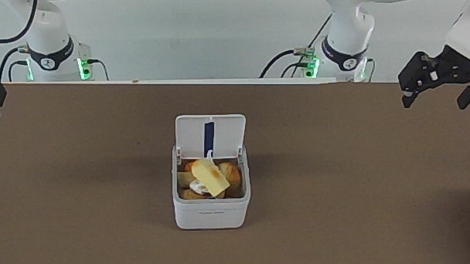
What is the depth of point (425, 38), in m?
1.95
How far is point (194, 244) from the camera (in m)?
0.97
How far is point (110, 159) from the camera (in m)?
1.10
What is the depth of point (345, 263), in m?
0.96
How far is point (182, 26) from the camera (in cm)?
185.6
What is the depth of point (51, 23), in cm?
121.0
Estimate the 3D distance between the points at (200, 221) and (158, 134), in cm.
28.6
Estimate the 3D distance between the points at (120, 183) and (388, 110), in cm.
69.2
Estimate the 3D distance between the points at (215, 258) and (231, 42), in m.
1.22
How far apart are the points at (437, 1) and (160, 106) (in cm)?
127.4
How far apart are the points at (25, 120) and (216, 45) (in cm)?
101.2
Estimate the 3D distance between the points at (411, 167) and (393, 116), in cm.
15.7
